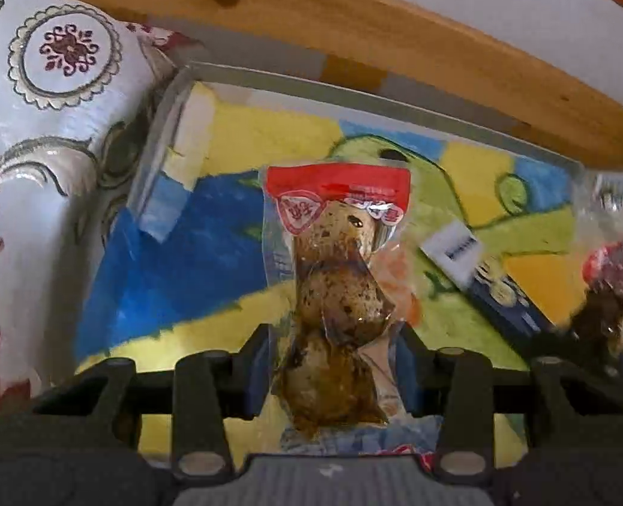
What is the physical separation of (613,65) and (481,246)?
0.950 ft

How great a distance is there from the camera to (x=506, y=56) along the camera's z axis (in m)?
0.296

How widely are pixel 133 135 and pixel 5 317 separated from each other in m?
0.127

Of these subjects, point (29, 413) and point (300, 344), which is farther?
point (300, 344)

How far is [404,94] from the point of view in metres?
0.324

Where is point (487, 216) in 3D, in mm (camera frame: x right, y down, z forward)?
(134, -27, 320)

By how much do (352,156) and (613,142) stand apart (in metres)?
0.267

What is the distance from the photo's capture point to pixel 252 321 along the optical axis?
226mm

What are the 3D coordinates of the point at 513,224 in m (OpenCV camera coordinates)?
(0.159, -0.021, 0.324)

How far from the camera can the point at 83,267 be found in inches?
7.64

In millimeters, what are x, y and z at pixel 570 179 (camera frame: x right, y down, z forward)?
(240, -66, 359)

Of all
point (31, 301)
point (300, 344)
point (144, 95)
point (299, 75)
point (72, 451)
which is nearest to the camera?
point (72, 451)

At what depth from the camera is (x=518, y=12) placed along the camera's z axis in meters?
0.330

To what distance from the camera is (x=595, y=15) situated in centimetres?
32.3

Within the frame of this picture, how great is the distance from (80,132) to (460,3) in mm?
320

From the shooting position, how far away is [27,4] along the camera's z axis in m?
0.184

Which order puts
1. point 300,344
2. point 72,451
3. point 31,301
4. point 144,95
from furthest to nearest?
point 144,95
point 31,301
point 300,344
point 72,451

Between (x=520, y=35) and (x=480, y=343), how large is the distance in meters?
0.290

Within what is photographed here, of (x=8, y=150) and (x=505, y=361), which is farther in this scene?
(x=505, y=361)

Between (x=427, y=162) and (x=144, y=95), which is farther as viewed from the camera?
(x=427, y=162)

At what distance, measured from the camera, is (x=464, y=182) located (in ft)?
1.083

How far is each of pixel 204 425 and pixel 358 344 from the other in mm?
74

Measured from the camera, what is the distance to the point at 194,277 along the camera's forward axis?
0.740 ft
